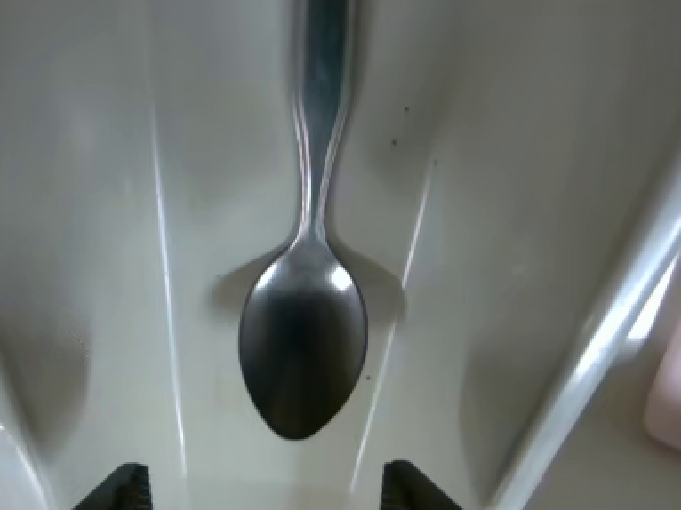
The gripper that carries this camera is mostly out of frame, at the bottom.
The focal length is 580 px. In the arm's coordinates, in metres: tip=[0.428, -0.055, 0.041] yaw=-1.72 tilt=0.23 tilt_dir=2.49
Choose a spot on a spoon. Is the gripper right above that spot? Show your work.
Spoon: pixel (301, 336)
Spot straight below the gripper: (283, 354)
Gap right in the picture ≈ 0.004 m
Gap up in the picture ≈ 0.004 m
Picture right, in the arm's axes = (cos(yaw), sin(yaw)) = (cos(-1.72), sin(-1.72)) = (-0.149, -0.989)
Picture up, in the arm's axes = (-sin(yaw), cos(yaw)) = (0.989, -0.149)
Move = gap right · picture right + gap up · picture up = 0.004 · (-0.149, -0.989) + 0.004 · (0.989, -0.149) = (0.003, -0.005) m
Goal = tip + move = (0.428, -0.055) + (0.003, -0.005) = (0.431, -0.060) m
Length of the move = √(0.003² + (-0.005)²) = 0.006 m
Lined up (within 0.02 m)? 0.006 < 0.02, so yes
